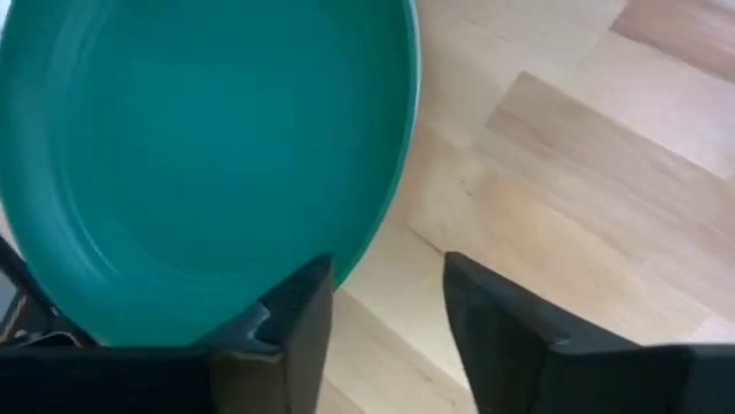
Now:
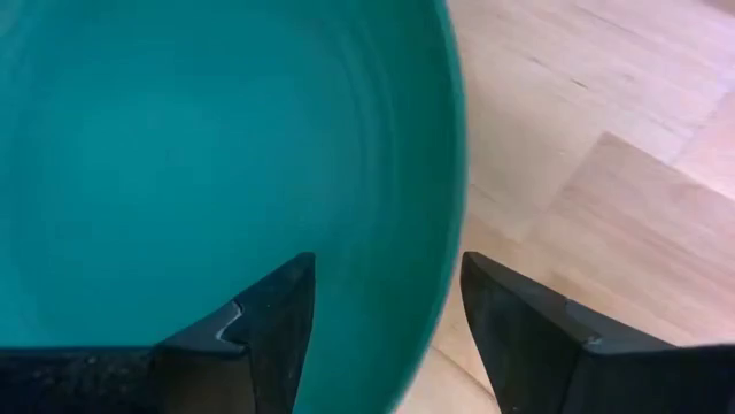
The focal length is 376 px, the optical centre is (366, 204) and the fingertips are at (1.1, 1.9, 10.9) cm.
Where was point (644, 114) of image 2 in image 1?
[547, 57]
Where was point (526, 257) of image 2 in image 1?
[469, 159]
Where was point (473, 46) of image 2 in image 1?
[434, 12]
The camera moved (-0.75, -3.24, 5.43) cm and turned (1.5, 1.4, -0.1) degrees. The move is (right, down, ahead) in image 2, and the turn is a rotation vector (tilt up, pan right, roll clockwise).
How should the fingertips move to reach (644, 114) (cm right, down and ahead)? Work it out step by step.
In image 1: (547, 57)
Lens distortion: small
Corrected for the turn = (547, 57) rotated by (-1.5, -1.4, 0.1) degrees = (534, 70)
Shift in x = 534 − 644 = -110 px
Pixels from centre = 534 − 366 = 168 px
Depth = (focal length × move right − pixels from centre × move ahead) ÷ shift = (376 × (-0.75) − 168 × 5.43) ÷ (-110) = (-282 − 912.24) ÷ (-110) = -1194.24 ÷ (-110) = 10.9 cm
Right of the camera = (x − centre x) × depth ÷ focal length = (644 − 366) × 10.9 ÷ 376 = 8.1 cm
Down from the camera = (y − centre y) × depth ÷ focal length = (114 − 204) × 10.9 ÷ 376 = -2.6 cm
Offset = (right, down, depth) − fingertips = (8.1, -2.6, 10.9) − (1.1, 1.9, 10.9) = (7.0, -4.5, 0.0) cm
If I closed now, would that point be between the fingertips? no
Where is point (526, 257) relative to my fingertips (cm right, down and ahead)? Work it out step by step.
In image 1: (469, 159)
Lens distortion: small
Corrected for the turn = (469, 159) rotated by (-1.5, -1.4, 0.1) degrees = (459, 169)
Shift in y = 169 − 257 = -88 px
Pixels from centre = 169 − 204 = -35 px
Depth = (focal length × move down − pixels from centre × move ahead) ÷ shift = (376 × (-3.24) − (-35) × 5.43) ÷ (-88) = (-1218.24 − (-190.05)) ÷ (-88) = -1028.19 ÷ (-88) = 11.7 cm
Right of the camera = (x − centre x) × depth ÷ focal length = (526 − 366) × 11.7 ÷ 376 = 5.0 cm
Down from the camera = (y − centre y) × depth ÷ focal length = (257 − 204) × 11.7 ÷ 376 = 1.6 cm
Offset = (right, down, depth) − fingertips = (5.0, 1.6, 11.7) − (1.1, 1.9, 10.9) = (3.9, -0.3, 0.8) cm
If I closed now, would that point be between the fingertips? maybe
